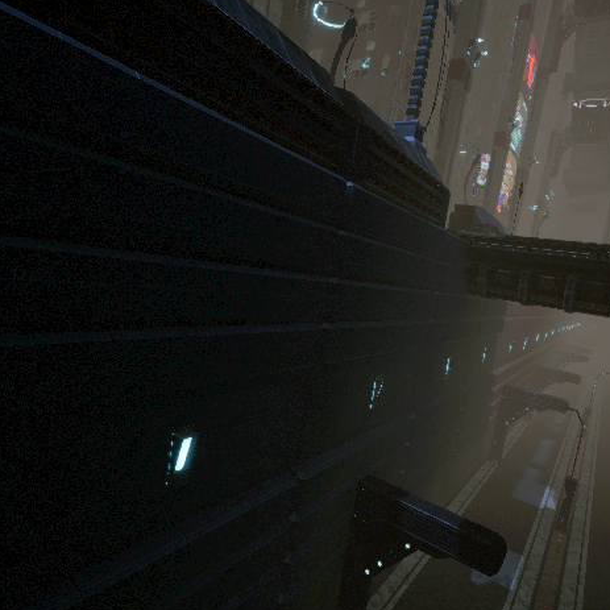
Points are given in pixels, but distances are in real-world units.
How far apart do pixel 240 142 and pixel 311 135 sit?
2231 mm

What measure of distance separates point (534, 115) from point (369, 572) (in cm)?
4091

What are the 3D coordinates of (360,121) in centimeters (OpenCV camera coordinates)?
(116, -376, 865)

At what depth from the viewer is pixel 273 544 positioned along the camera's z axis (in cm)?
820

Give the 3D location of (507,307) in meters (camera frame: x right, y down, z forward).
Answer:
(10.87, 0.15, 21.83)

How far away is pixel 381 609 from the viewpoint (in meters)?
12.9

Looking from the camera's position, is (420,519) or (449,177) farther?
(449,177)

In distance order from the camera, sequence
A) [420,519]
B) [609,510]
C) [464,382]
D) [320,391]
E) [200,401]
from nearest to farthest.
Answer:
[200,401] → [320,391] → [420,519] → [464,382] → [609,510]

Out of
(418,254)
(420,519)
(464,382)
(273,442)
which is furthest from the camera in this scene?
(464,382)

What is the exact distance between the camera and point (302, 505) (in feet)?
28.8

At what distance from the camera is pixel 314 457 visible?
954 centimetres

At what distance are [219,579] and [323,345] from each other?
172 inches

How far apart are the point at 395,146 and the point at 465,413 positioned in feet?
43.4

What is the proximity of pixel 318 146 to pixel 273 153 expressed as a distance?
6.34 ft

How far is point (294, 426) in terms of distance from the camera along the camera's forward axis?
8.41 metres

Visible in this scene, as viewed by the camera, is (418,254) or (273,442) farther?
(418,254)

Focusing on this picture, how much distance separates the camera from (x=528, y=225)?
7660 centimetres

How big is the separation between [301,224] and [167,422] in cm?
367

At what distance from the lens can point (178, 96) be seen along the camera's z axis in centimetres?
499

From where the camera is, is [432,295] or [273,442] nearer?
[273,442]

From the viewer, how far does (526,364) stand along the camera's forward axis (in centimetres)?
3129

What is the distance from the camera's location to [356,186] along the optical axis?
27.0 ft

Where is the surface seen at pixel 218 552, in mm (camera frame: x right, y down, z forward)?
(-1404, 4056, 6955)
